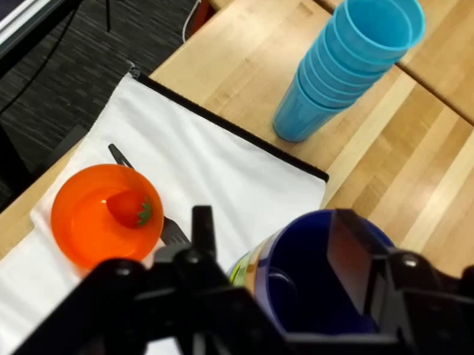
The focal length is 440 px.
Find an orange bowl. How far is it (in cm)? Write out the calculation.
Position in the image: (83, 230)
Endpoints: (50, 231), (161, 201)
Size in pixels = √((161 − 50)² + (231 − 201)²) = 115 px
Physical size ≈ 12.2 cm
Distance = focal length × physical size / size in pixels = 440 × 12.2 / 115 = 46.7 cm
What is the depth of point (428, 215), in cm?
58.8
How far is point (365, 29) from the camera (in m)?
0.432
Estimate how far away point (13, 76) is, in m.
1.565
